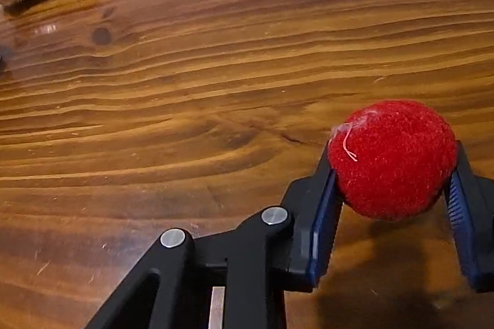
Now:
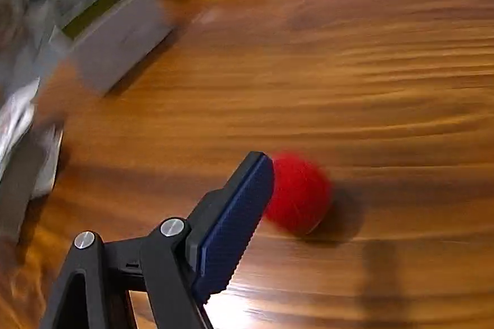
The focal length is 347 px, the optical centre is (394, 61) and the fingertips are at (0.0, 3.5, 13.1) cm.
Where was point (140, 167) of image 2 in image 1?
out of view
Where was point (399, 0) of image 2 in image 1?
out of view
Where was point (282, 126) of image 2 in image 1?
[82, 166]
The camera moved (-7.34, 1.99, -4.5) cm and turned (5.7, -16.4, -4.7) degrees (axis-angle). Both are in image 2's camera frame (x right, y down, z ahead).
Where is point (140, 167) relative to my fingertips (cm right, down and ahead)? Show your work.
In image 1: out of view, so can't triangulate
Estimated depth: about 18.4 cm
Right of the camera: about -17.6 cm
Down from the camera: about 7.3 cm
From the fingertips = (right, down, depth) - fingertips = (-17.6, 7.3, 18.4) - (0.0, 3.5, 13.1) = (-17.6, 3.8, 5.3) cm
Would the fingertips close on that exact spot? no
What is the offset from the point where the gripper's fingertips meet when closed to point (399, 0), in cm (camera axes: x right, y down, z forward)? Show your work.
In image 1: out of view, so can't triangulate
Estimated depth: about 32.9 cm
Right of the camera = (x - centre x) * depth / focal length = (399 - 394) * 32.9 / 347 = 0.5 cm
Down from the camera = (y - centre y) * depth / focal length = (0 - 61) * 32.9 / 347 = -5.8 cm
From the fingertips = (right, down, depth) - fingertips = (0.5, -5.8, 32.9) - (0.0, 3.5, 13.1) = (0.5, -9.3, 19.8) cm
Would the fingertips close on that exact spot? no
